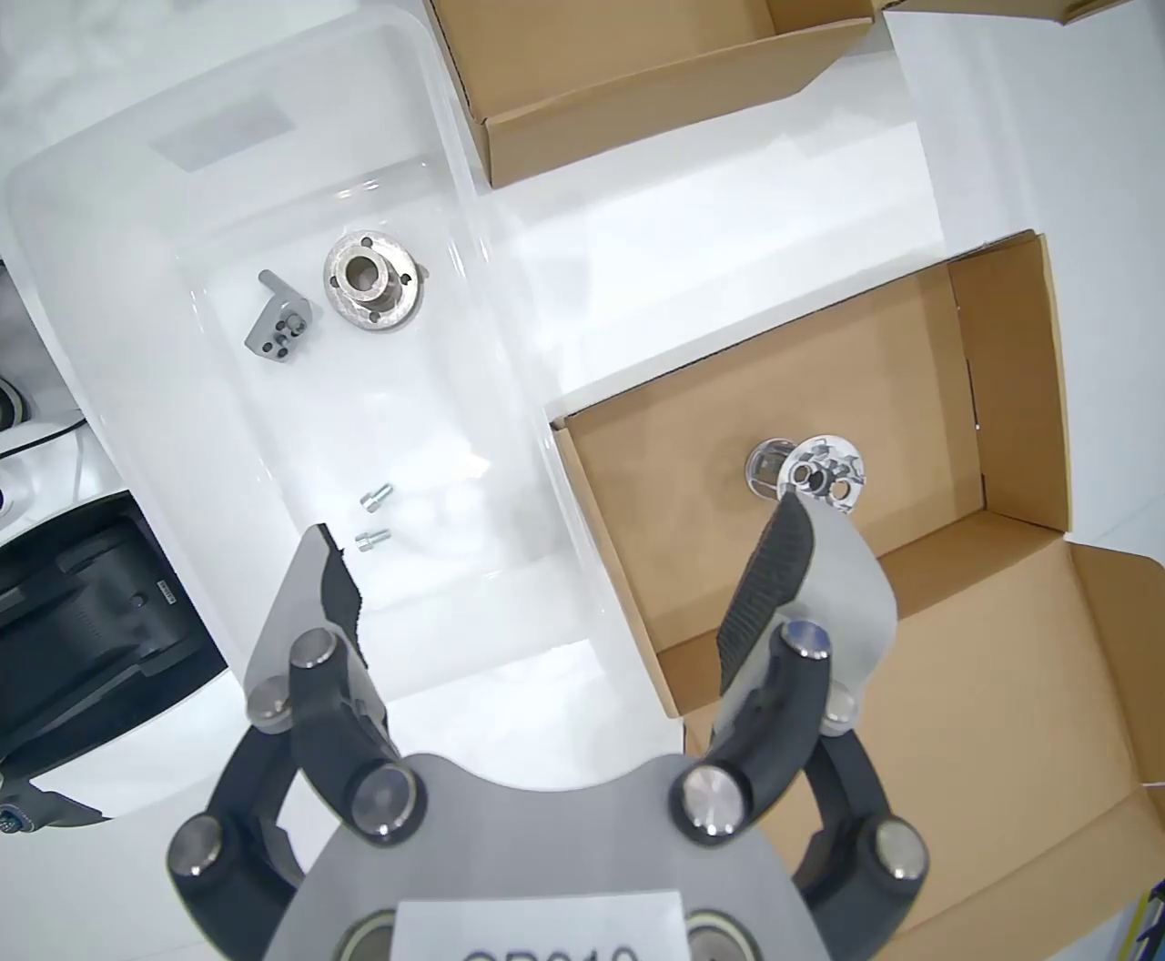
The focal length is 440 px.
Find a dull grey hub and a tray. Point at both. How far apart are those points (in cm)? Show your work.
Dull grey hub: pixel (373, 293), depth ≈ 25.5 cm
Tray: pixel (110, 274), depth ≈ 25.4 cm
Difference in the image plane ≈ 17.6 cm
Depth difference = 25.5 − 25.4 = 0.1 cm
Distance = √(difference in the image plane² + depth difference²) = √(17.6² + 0.1²) = 17.6 cm
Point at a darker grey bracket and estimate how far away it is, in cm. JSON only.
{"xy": [278, 332], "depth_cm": 26.0}
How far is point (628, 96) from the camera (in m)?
0.203
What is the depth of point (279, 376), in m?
0.281
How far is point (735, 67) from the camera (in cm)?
20.6
